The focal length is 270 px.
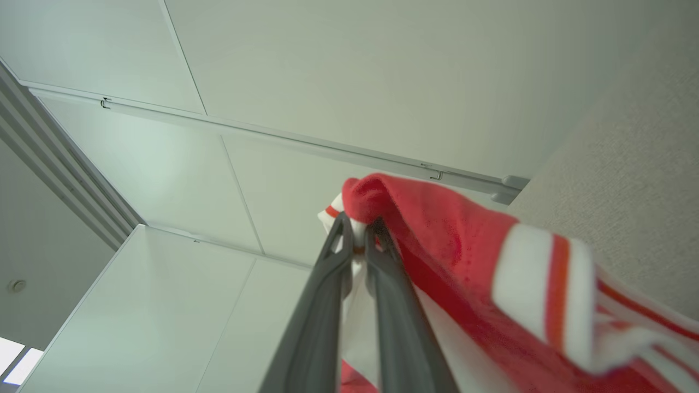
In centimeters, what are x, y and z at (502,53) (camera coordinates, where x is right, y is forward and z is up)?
(32.5, 56.3, 30.1)

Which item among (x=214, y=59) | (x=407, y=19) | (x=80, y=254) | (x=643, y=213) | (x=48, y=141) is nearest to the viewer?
(x=643, y=213)

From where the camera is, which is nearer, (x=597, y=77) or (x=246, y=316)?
(x=597, y=77)

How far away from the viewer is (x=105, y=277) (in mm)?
1396

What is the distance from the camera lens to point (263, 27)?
0.604 meters

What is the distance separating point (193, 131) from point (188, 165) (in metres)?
0.204

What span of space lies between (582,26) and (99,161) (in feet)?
5.669

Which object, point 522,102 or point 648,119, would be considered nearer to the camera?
point 648,119

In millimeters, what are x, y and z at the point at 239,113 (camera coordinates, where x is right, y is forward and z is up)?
(-327, 803, 245)

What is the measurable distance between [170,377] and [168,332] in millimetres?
203

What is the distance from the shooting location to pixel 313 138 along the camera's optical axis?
82.0 cm

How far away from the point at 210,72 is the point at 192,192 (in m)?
0.655

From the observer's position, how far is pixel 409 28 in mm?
555

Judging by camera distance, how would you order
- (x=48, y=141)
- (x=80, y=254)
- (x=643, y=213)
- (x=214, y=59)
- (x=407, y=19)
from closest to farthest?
(x=643, y=213)
(x=407, y=19)
(x=214, y=59)
(x=48, y=141)
(x=80, y=254)

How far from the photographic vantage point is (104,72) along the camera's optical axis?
31.47 inches

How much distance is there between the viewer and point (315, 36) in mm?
600

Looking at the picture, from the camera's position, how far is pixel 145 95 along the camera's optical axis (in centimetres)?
83.2

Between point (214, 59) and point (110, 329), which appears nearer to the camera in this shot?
point (214, 59)

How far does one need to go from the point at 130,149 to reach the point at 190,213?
15.71 inches

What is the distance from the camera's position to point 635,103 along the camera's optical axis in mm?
260

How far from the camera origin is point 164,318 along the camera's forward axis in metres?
1.316

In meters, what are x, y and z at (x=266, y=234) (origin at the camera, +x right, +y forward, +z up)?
(-0.402, 1.312, -0.193)

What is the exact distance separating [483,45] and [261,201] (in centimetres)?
91.6
